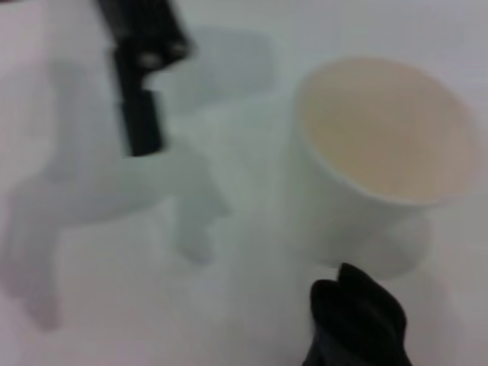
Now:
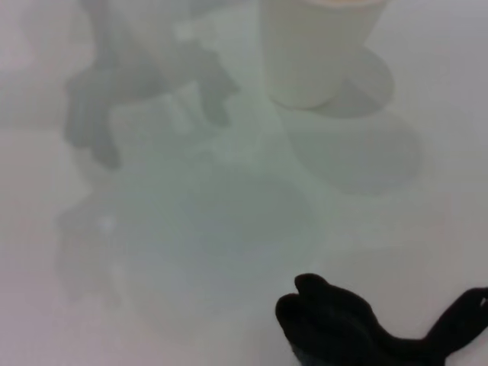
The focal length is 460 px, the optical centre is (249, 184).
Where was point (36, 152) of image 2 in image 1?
out of view
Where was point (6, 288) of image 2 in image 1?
out of view
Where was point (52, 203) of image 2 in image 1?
out of view
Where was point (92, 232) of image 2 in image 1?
out of view
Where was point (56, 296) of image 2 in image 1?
out of view
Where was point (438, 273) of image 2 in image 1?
out of view
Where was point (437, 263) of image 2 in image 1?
out of view
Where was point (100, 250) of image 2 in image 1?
out of view
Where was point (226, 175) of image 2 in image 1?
[234, 338]
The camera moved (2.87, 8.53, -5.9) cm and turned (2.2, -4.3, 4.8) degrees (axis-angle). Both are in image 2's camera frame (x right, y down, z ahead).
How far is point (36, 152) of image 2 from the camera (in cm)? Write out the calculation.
In image 1: out of view, so can't triangulate
Estimated depth ≈ 26.9 cm
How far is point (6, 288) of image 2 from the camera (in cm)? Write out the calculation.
In image 1: out of view, so can't triangulate
Estimated depth ≈ 22.7 cm
